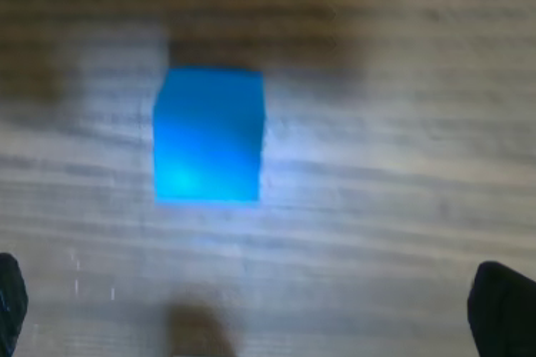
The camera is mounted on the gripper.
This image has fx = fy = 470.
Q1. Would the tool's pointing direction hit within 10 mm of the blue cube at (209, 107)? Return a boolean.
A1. false

